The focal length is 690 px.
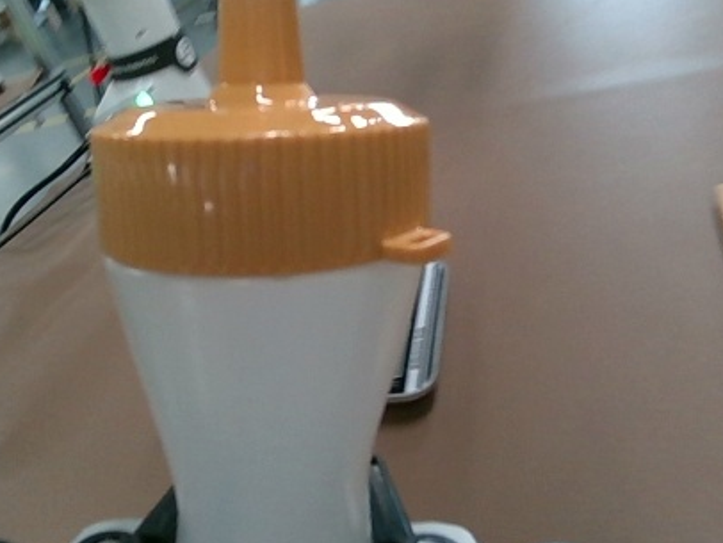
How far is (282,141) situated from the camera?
0.080 meters

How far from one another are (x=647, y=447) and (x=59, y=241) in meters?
0.725

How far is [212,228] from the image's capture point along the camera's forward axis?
0.081 metres

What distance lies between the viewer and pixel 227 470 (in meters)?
0.096

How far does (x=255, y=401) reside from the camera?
9.1 cm

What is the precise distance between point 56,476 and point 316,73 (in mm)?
794

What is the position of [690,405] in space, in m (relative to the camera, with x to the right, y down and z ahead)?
(0.186, 0.075, 0.399)

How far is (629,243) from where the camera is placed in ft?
1.747

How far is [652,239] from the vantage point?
0.527 metres

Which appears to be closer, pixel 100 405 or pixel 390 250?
pixel 390 250

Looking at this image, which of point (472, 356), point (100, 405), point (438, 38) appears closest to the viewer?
point (472, 356)

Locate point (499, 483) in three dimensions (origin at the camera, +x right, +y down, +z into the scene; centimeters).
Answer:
(7.7, 11.8, 39.2)

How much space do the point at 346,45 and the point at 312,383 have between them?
1.178m

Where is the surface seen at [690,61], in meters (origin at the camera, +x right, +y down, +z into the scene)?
(0.361, -0.232, 0.757)

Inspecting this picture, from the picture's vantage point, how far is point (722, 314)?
44.7cm

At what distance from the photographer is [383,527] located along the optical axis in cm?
12.2

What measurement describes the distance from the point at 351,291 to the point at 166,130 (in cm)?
3.0

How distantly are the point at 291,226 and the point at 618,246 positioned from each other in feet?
1.621

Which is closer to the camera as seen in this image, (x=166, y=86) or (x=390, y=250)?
(x=390, y=250)

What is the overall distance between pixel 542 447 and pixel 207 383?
347mm

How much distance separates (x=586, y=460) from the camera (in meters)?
0.388

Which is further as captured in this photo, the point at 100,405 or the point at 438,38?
the point at 438,38

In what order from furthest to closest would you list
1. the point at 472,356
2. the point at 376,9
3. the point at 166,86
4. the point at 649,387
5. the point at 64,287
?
the point at 376,9 → the point at 166,86 → the point at 64,287 → the point at 472,356 → the point at 649,387
